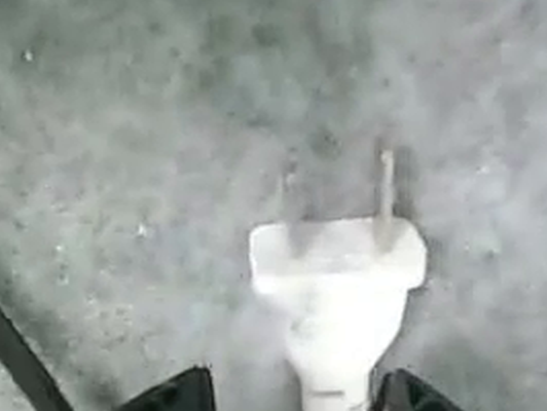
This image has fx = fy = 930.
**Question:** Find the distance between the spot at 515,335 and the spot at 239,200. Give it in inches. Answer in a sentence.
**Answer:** The actual distance between the spot at 515,335 and the spot at 239,200 is close to 2.1 in.

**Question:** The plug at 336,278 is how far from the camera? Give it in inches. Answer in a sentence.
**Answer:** In camera coordinates, the plug at 336,278 has a depth of 5.6 in.

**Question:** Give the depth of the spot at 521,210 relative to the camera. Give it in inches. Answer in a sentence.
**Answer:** The camera's distance to the spot at 521,210 comes out to 5.8 in.

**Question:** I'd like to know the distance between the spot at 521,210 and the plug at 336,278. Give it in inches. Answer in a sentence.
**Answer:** The distance separating the spot at 521,210 and the plug at 336,278 is roughly 1.2 in.

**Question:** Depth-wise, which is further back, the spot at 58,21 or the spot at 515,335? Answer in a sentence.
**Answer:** Of the two, the spot at 58,21 and the spot at 515,335, the farther is the spot at 515,335.

